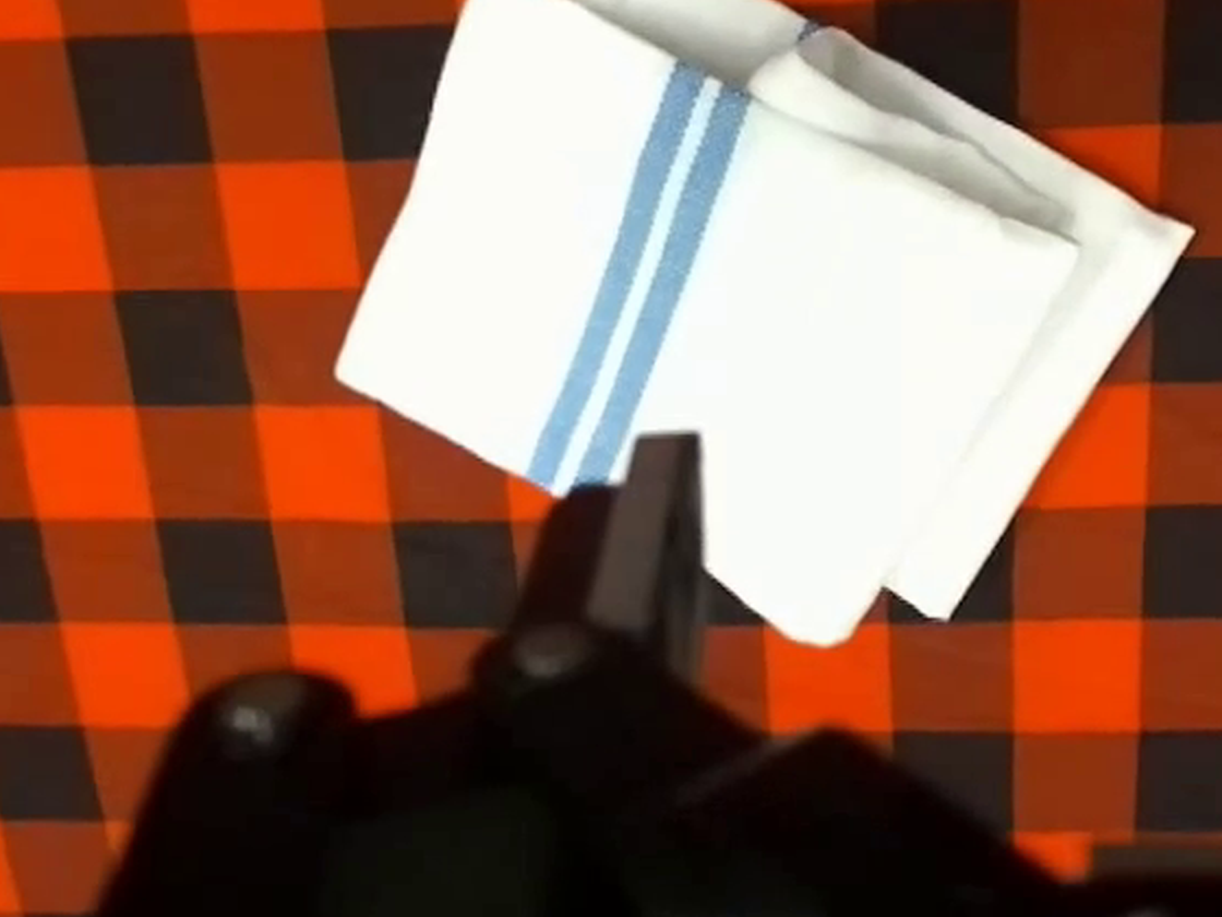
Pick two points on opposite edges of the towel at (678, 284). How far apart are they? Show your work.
Physical size ≈ 18.3 cm
Edge pixels: (426, 143), (970, 449)
Size in the image = √((970 - 426)² + (449 - 143)²) = 624 px
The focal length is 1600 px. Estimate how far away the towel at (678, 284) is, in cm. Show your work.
Distance = focal length · physical size / size in the image = 1600 · 18.3 / 624 = 46.9 cm
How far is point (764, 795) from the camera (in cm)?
9.3
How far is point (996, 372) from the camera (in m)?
0.464
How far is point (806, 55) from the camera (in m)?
0.455
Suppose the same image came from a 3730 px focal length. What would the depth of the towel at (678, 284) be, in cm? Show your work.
Distance = focal length · physical size / size in the image = 3730 · 18.3 / 624 = 109.4 cm
